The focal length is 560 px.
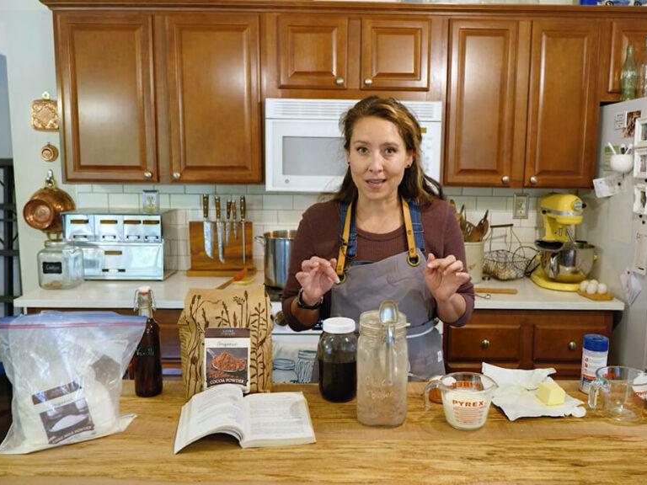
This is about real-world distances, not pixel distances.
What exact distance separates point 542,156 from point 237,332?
6.76 ft

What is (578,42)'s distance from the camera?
2.66 m

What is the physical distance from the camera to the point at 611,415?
3.92 ft

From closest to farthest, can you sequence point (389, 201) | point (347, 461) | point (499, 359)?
point (347, 461) → point (389, 201) → point (499, 359)

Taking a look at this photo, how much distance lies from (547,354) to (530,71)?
1.36m

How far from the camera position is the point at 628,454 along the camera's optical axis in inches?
41.1

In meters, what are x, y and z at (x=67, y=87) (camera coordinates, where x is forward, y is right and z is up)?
(2.82, -1.24, 0.75)

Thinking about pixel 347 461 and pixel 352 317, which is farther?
pixel 352 317

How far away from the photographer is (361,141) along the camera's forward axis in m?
1.49

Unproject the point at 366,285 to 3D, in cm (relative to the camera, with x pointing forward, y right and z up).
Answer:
(168, 13, -13)

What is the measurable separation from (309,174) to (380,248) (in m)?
1.17

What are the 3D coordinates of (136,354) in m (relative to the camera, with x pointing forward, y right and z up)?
(1.35, -0.44, -0.26)

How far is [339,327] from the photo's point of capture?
120 centimetres

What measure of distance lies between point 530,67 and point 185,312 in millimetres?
2173

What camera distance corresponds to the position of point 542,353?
8.50 feet

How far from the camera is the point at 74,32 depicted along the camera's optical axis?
9.13ft

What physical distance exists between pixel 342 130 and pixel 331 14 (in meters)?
1.23

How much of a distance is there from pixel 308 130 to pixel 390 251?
1.22m

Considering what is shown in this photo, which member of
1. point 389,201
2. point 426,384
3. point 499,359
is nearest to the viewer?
point 426,384

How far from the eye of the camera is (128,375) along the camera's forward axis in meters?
2.43

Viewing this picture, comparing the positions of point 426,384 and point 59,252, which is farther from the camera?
point 59,252

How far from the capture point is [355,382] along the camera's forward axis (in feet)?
4.26

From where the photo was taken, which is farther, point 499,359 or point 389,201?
point 499,359
